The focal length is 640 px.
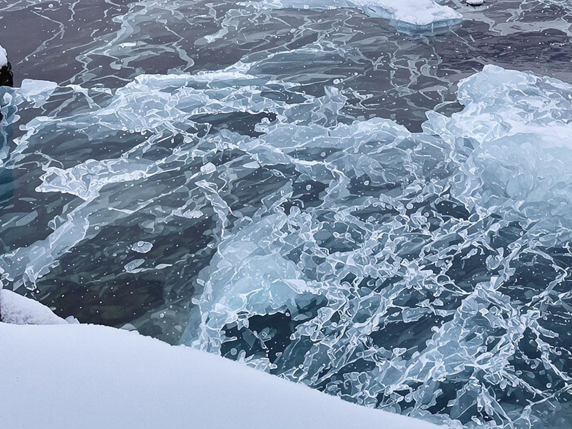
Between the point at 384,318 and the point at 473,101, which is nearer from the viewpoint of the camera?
the point at 384,318

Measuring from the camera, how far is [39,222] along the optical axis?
7.39 metres

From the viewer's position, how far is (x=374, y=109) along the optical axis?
9.12 metres

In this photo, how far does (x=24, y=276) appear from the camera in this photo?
21.8 feet

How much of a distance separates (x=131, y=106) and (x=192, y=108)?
2.98 feet

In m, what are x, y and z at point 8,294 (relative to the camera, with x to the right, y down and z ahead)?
(-2.24, 0.64, 5.20)

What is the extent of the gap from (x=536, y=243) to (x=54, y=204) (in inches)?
218

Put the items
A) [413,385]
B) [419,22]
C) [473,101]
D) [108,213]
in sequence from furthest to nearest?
[419,22] → [473,101] → [108,213] → [413,385]

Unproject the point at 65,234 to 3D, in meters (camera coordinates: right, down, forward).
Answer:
(-2.47, 0.22, 7.20)

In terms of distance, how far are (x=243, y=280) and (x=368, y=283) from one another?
1.27m

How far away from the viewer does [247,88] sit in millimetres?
9740

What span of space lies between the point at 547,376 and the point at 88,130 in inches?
261

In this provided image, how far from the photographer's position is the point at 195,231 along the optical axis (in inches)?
282

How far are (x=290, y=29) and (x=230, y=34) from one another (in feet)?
3.55

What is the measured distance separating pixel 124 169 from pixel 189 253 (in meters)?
1.94

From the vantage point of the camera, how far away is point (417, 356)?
5.63m

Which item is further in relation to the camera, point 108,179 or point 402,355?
point 108,179

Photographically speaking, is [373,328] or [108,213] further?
[108,213]

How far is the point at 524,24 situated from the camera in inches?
437

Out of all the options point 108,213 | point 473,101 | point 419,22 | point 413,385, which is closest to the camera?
point 413,385

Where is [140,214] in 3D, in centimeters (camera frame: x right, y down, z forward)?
(-169, 0, 745)

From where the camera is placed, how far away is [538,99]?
894cm

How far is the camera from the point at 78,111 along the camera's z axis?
30.7 feet
